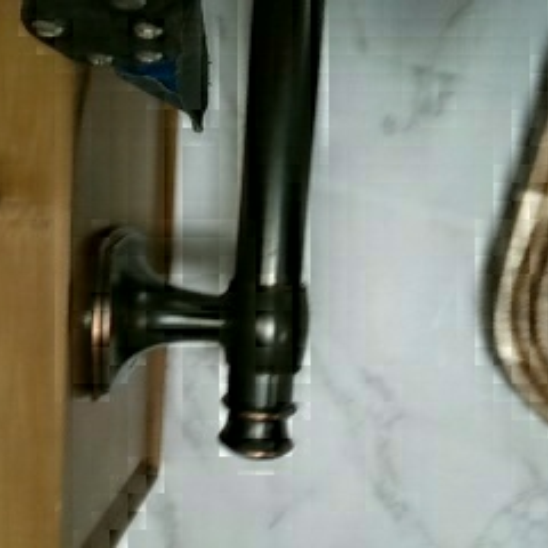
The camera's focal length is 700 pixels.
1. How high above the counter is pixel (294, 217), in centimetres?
7.9 centimeters
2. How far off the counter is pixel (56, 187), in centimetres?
12.5 centimeters
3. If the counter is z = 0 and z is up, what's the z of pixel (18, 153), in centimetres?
12.5 centimeters
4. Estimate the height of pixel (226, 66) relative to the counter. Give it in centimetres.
0.0 centimeters
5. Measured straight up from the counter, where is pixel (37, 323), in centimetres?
12.4 centimeters
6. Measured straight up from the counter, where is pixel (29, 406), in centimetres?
12.4 centimeters
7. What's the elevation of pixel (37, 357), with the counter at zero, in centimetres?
12.4 centimeters
